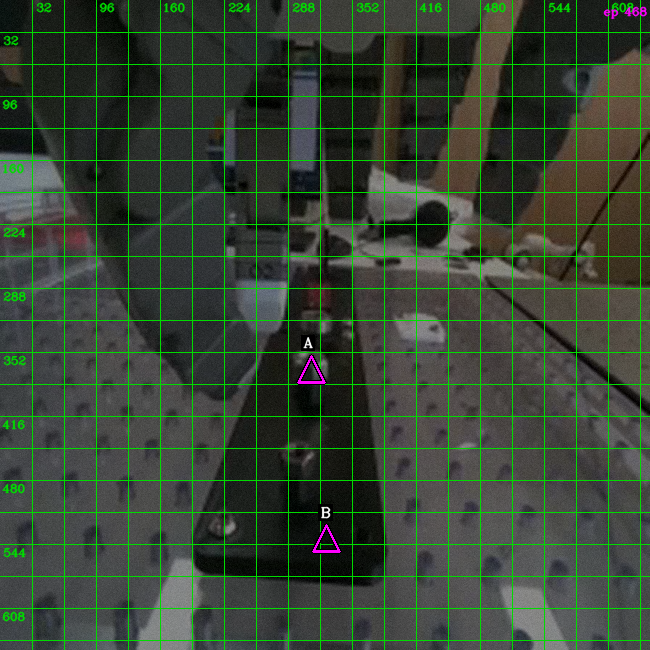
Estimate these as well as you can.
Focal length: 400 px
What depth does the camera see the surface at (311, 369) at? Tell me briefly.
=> About 21.6 centimeters.
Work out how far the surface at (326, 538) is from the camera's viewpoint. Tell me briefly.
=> The surface at (326, 538) sits about 14.4 centimeters away.
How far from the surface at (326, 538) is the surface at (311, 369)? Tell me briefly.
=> Estimated: 8.3 centimeters.
